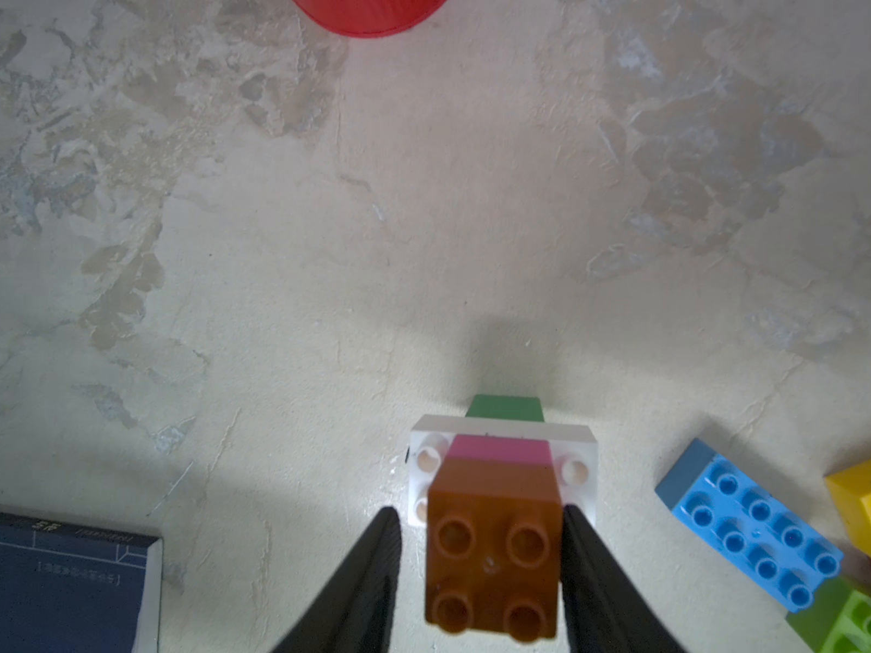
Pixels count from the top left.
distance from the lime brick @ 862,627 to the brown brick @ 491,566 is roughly 7 inches
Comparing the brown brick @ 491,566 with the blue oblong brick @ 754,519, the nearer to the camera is the brown brick.
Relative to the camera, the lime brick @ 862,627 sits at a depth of 6 inches.
